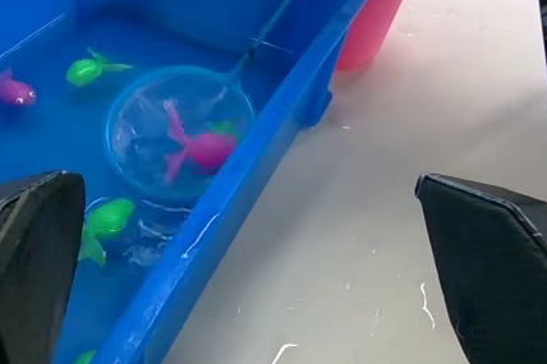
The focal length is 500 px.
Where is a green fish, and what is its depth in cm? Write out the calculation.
Pixel: (106, 221)
Edges: (86, 257), (118, 199)
Size in pixels = sqrt((118 - 86)**2 + (257 - 199)**2) = 66 px
Physical size ~ 3.0 cm
Depth = focal length * physical size / size in pixels = 500 * 3.0 / 66 = 22.7 cm
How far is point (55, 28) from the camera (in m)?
0.32
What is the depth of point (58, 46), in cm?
32.5
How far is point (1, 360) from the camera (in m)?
0.06
